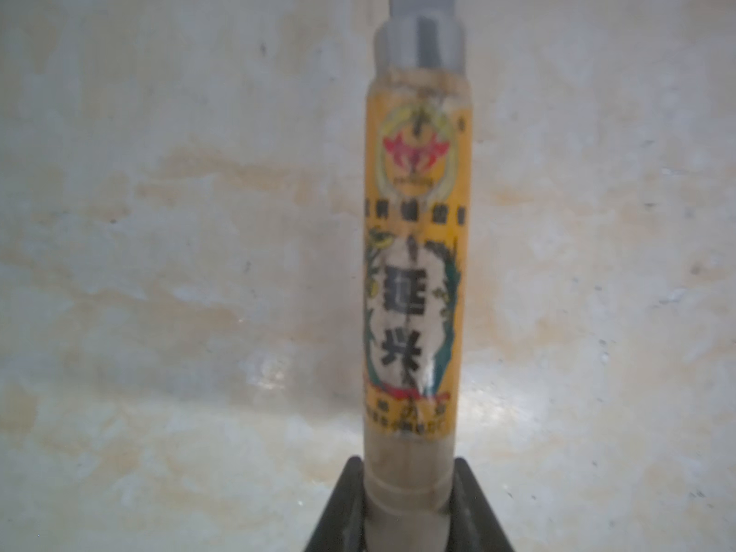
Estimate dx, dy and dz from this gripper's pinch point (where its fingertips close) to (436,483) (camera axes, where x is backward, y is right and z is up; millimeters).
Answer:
(28, 5, 13)

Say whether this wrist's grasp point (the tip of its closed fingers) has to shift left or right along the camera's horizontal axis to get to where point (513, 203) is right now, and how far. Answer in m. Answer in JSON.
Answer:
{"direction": "right", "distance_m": 0.046}

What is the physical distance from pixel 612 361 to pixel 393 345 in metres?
0.124

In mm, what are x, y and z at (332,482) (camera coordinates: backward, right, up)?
(-125, -14, -80)

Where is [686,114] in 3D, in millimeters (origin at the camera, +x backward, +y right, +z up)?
(-111, 124, 59)

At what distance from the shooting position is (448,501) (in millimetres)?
68

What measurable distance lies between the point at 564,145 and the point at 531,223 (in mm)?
29

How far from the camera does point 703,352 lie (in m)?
0.127

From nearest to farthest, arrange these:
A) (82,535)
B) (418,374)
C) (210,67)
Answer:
(418,374)
(210,67)
(82,535)

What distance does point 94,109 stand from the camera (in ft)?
0.338

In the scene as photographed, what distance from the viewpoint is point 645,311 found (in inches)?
4.81

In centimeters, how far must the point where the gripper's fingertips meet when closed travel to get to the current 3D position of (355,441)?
3.4

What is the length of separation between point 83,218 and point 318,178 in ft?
0.241

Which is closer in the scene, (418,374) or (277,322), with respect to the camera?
(418,374)

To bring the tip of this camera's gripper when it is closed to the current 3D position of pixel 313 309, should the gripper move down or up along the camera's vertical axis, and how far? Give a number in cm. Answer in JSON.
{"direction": "up", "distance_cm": 4.3}

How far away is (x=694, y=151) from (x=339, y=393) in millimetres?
167

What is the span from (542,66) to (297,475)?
0.559ft

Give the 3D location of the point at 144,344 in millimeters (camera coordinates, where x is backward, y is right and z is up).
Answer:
(-113, -76, -22)

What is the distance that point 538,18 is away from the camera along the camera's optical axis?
0.343 ft

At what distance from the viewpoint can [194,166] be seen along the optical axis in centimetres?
10.6

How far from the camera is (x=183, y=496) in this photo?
123 millimetres

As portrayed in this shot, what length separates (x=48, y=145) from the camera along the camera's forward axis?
104mm

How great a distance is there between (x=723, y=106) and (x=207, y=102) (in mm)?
190

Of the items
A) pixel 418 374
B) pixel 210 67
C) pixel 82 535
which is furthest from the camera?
pixel 82 535

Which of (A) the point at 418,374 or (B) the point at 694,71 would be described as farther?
(B) the point at 694,71

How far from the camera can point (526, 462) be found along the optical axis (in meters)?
0.130

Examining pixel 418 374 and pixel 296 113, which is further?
pixel 296 113
